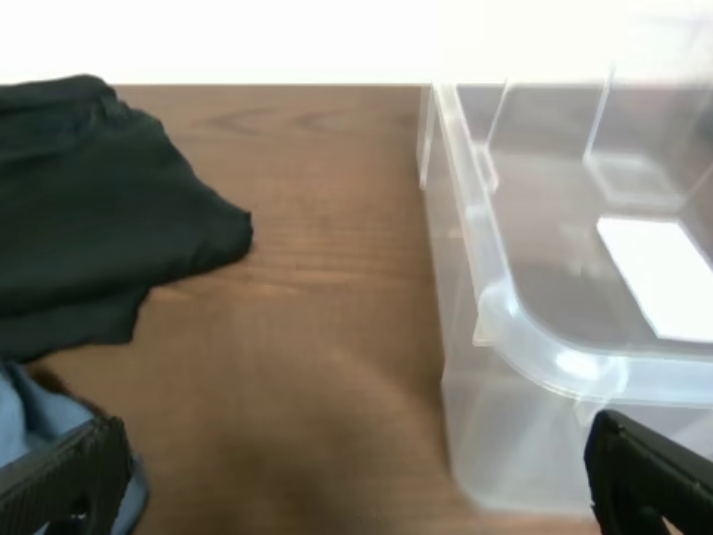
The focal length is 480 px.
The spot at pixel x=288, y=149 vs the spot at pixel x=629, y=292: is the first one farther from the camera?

Yep

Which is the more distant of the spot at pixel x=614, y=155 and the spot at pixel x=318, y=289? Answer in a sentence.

Ranking the spot at pixel x=614, y=155 and the spot at pixel x=318, y=289 by depth, the farther comes out as the spot at pixel x=614, y=155.

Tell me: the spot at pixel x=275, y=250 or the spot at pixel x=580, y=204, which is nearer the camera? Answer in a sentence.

Checking the spot at pixel x=275, y=250 against the spot at pixel x=580, y=204, the one with less depth is the spot at pixel x=275, y=250.

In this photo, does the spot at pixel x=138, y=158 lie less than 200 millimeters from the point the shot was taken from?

Nope

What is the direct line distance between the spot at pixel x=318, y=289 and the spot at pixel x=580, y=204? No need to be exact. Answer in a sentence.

As the crow flies, the spot at pixel x=318, y=289 to the spot at pixel x=580, y=204 is 249 millimeters.

